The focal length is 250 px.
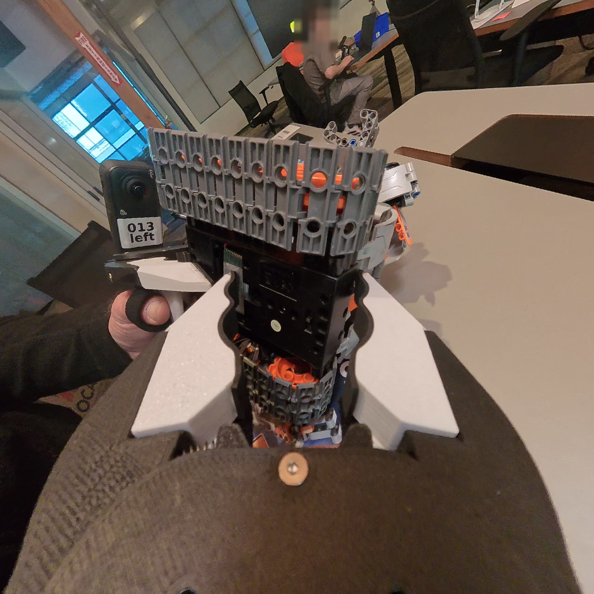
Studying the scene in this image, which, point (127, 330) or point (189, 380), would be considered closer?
point (189, 380)

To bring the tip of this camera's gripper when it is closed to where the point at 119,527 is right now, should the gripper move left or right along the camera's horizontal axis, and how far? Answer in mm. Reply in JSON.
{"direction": "left", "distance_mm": 30}

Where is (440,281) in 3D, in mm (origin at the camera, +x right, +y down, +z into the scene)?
(150, -17, 261)

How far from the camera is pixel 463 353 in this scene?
209 millimetres

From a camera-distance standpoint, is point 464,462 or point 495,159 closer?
point 464,462

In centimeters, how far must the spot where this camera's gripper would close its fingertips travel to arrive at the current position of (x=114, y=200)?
19.3

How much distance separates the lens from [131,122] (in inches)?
176.39

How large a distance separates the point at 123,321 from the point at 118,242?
0.079m

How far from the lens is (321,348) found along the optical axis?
0.415 feet

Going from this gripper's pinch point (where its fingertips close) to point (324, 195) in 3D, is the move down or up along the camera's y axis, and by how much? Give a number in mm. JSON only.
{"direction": "up", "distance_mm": 23}

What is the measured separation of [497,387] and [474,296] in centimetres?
8.5

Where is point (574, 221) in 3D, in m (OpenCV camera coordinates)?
(0.254, -0.070, 0.228)

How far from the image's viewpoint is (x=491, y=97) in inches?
16.11

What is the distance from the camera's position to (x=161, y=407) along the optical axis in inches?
2.52

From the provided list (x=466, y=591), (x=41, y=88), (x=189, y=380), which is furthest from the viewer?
(x=41, y=88)

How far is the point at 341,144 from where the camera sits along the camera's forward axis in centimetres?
20.7

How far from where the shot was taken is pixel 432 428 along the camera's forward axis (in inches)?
2.39

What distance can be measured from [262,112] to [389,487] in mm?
5708

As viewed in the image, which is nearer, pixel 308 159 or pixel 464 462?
pixel 464 462

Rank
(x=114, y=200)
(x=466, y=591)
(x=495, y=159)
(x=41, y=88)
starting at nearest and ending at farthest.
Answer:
1. (x=466, y=591)
2. (x=114, y=200)
3. (x=495, y=159)
4. (x=41, y=88)

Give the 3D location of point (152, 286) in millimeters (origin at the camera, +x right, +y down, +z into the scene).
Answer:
(-99, -7, 170)

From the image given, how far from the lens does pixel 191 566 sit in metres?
0.038

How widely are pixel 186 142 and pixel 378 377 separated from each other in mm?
128

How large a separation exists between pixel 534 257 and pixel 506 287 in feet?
0.128

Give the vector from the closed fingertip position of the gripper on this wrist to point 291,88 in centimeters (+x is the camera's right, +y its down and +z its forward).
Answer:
(-5.8, -207.6, 234.1)

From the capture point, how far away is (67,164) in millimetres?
3368

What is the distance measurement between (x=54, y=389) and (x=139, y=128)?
587.4 centimetres
